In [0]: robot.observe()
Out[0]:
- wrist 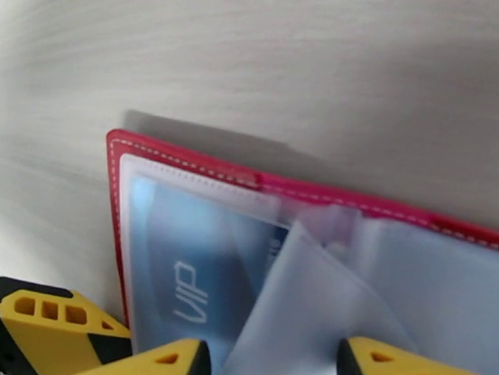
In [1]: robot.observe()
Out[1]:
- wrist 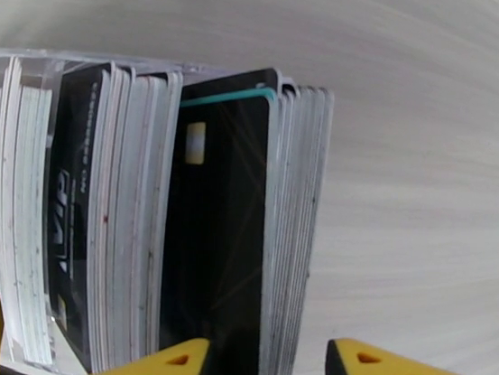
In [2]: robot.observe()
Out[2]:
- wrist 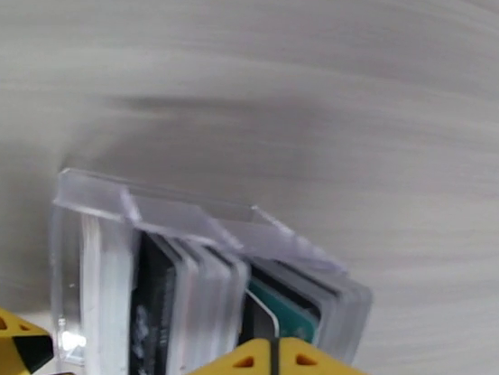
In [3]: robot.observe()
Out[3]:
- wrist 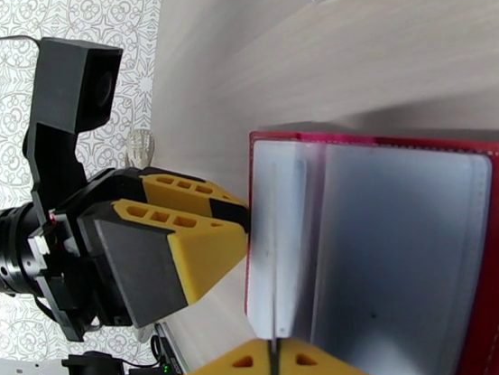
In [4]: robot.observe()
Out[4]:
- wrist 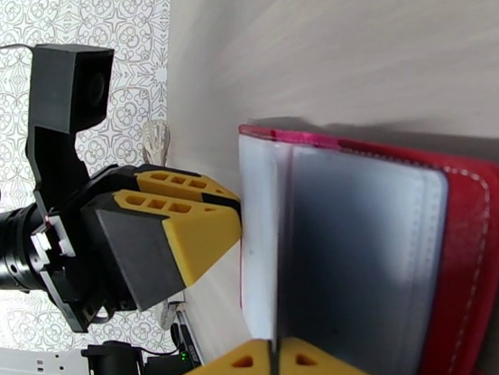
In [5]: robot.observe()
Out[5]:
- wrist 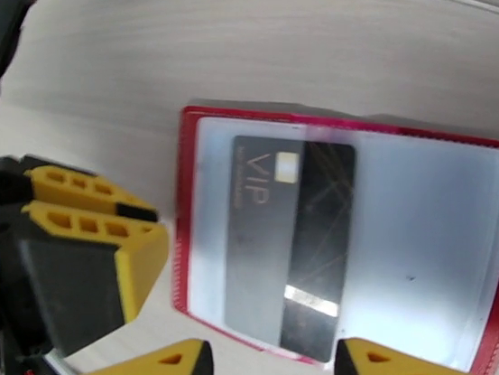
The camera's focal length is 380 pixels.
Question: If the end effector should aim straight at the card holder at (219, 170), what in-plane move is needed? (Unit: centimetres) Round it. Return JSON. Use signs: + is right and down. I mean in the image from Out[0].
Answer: {"right_cm": -2, "down_cm": -4}

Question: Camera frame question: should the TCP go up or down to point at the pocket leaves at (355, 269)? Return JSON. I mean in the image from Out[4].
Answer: {"result": "up"}

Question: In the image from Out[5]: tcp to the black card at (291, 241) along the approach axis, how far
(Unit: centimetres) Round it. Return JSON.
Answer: {"result_cm": 6}

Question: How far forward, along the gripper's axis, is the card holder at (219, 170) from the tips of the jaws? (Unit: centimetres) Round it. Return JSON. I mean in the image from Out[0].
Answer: {"result_cm": 3}

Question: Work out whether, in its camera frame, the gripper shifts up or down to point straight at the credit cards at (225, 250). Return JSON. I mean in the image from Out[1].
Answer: {"result": "up"}

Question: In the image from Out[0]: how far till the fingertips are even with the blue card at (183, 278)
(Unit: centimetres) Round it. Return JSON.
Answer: {"result_cm": 2}

